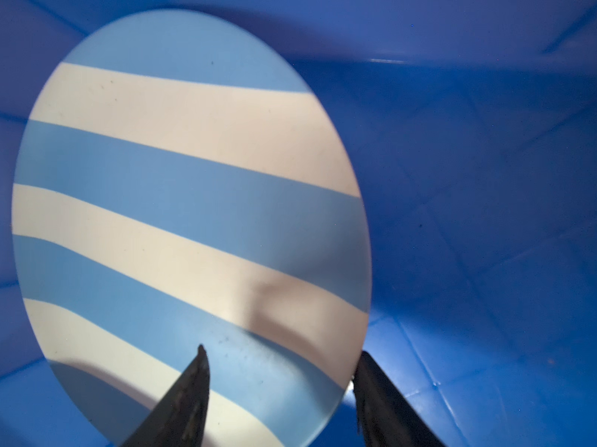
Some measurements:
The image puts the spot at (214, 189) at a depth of 10.3 cm.
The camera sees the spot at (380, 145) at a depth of 12.3 cm.
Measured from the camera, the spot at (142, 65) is 10.4 cm away.
